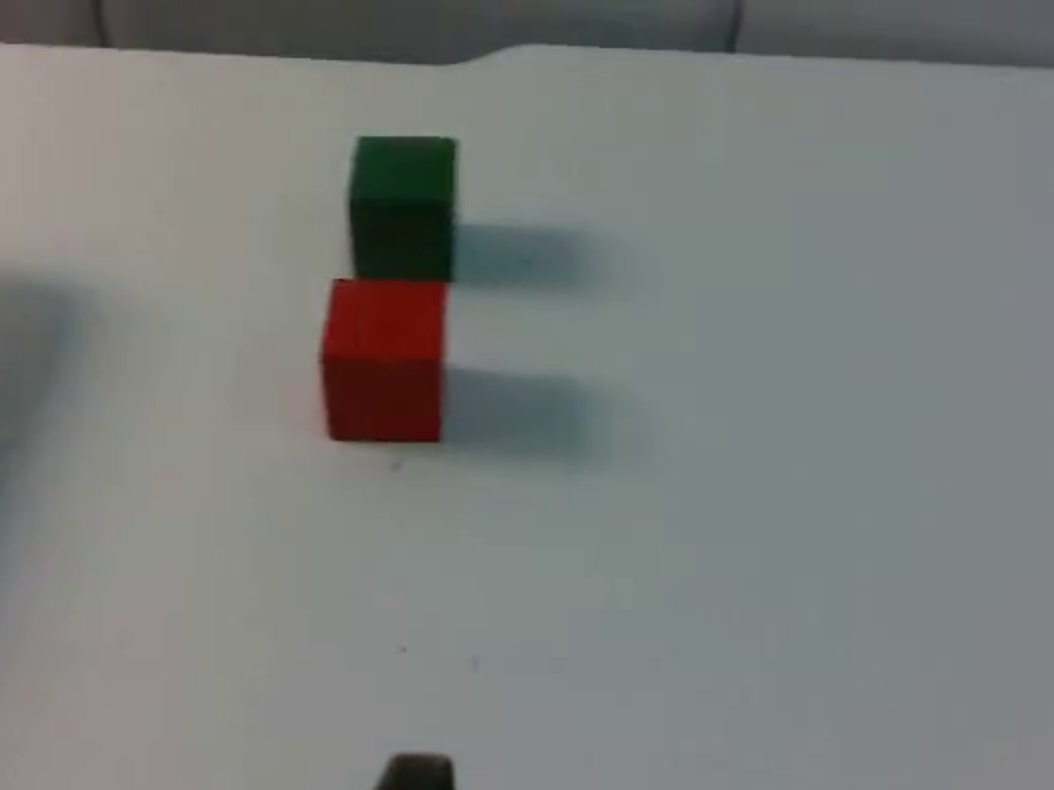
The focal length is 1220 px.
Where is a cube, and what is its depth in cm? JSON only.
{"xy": [403, 195], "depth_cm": 55.7}
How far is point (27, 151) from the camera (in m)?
0.67
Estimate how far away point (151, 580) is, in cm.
47.9
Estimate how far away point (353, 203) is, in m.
0.56
